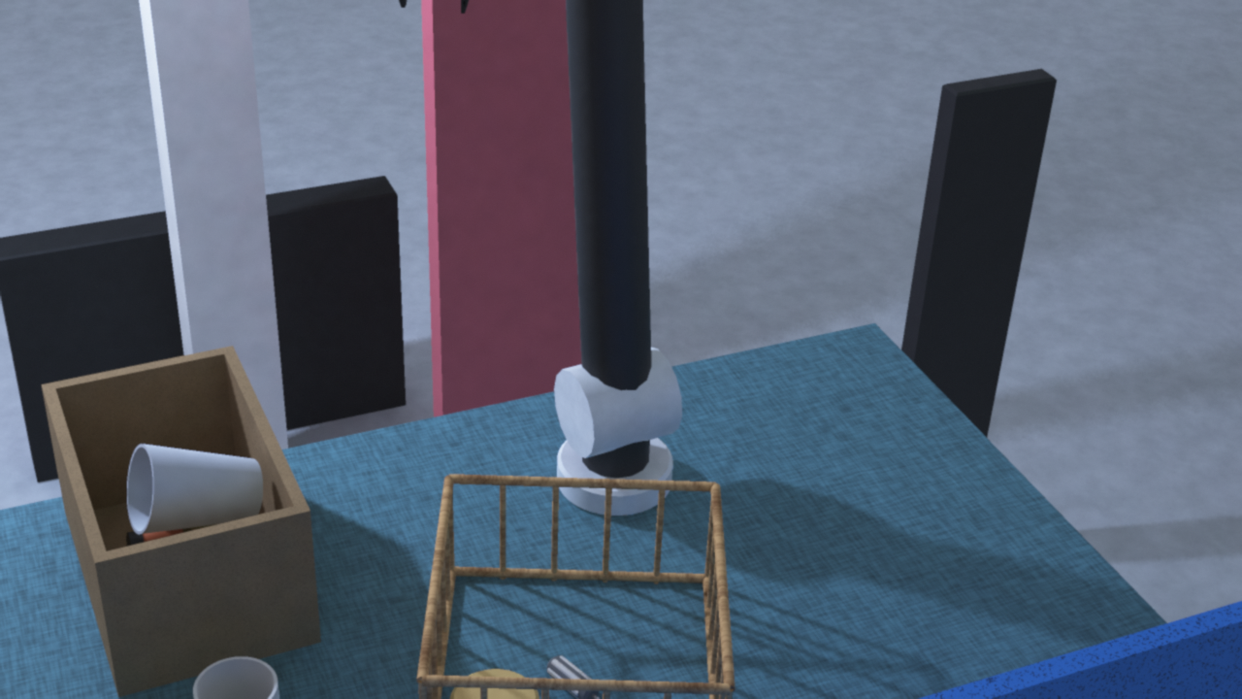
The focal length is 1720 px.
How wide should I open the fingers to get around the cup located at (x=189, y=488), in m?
0.07
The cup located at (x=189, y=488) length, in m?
0.14
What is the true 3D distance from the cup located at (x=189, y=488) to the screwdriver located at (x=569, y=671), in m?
0.41
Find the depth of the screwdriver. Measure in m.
1.67
